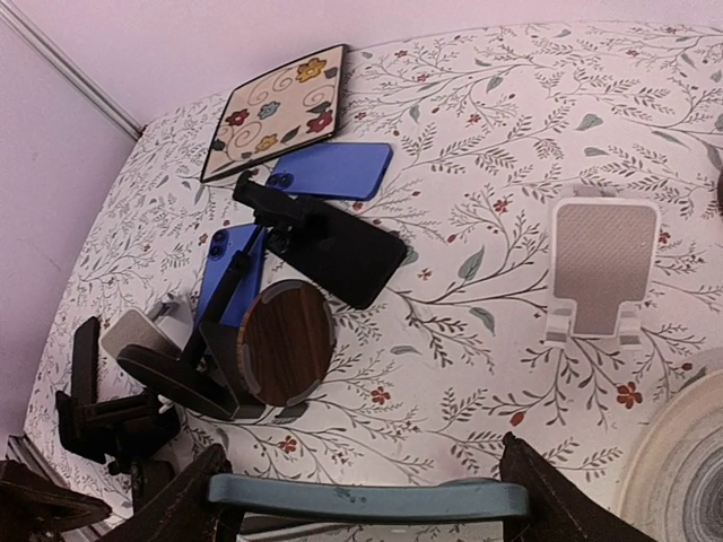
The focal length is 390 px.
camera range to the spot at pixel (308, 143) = 16.8 in
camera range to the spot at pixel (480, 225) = 12.1 in
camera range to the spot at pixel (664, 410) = 7.0 in
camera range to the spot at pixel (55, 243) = 24.4 in
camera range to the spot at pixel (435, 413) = 10.1 in
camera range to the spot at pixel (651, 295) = 8.9 in
